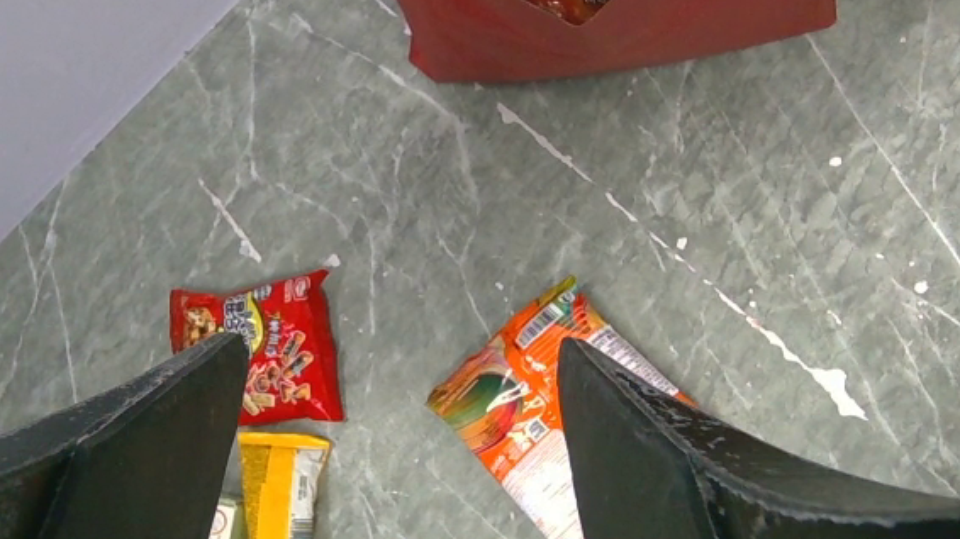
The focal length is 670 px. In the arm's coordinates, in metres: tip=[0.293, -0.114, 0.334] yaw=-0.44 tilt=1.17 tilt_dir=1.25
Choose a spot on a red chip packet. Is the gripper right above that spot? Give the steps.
Red chip packet: at (282, 317)
Spot straight below the gripper: (564, 429)
Error right in the image ≈ -0.199 m
Error up in the image ≈ 0.081 m
Image right, in the arm's axes = (cos(yaw), sin(yaw)) = (cos(-0.44), sin(-0.44)) = (0.905, -0.426)
Image up, in the arm's axes = (-sin(yaw), cos(yaw)) = (0.426, 0.905)
Move = error right × image right + error up × image up = -0.199 × (0.905, -0.426) + 0.081 × (0.426, 0.905) = (-0.146, 0.158) m
New position = tip + move = (0.293, -0.114) + (-0.146, 0.158) = (0.147, 0.044) m
Length of the move = √((-0.146)² + 0.158²) = 0.215 m
Lined up (within 0.02 m)? 0.215 ≥ 0.02, so no
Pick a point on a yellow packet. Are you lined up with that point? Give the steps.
Yellow packet: at (282, 461)
Spot straight below the gripper: (564, 429)
Error right in the image ≈ -0.198 m
Error up in the image ≈ -0.023 m
Image right, in the arm's axes = (cos(yaw), sin(yaw)) = (cos(-0.44), sin(-0.44)) = (0.905, -0.426)
Image up, in the arm's axes = (-sin(yaw), cos(yaw)) = (0.426, 0.905)
Move = error right × image right + error up × image up = -0.198 × (0.905, -0.426) + (-0.023) × (0.426, 0.905) = (-0.189, 0.064) m
New position = tip + move = (0.293, -0.114) + (-0.189, 0.064) = (0.104, -0.050) m
Length of the move = √((-0.189)² + 0.064²) = 0.200 m
Lined up (within 0.02 m)? 0.200 ≥ 0.02, so no
